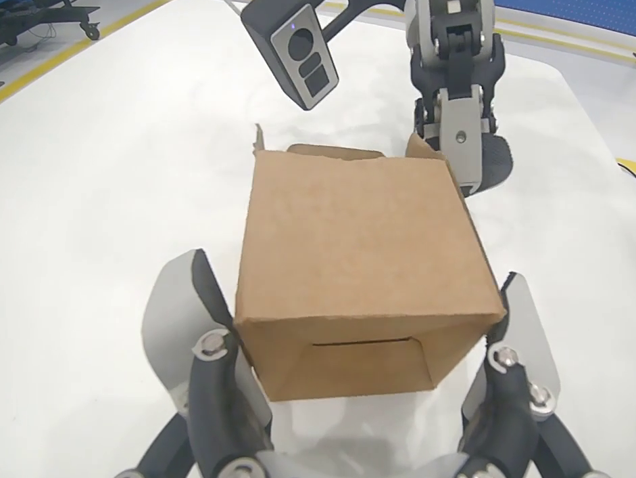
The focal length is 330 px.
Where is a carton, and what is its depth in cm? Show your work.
Location: (356, 244)
Edge pixels: (240, 265), (492, 274)
Span in pixels = √((492 - 240)² + (274 - 265)²) = 252 px
Real span ≈ 8.0 cm
Distance = focal length × real span / span in pixels = 330 × 8.0 / 252 = 10.5 cm
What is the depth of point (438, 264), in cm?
10.4
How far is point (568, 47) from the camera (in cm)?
236.8
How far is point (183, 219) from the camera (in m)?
0.21
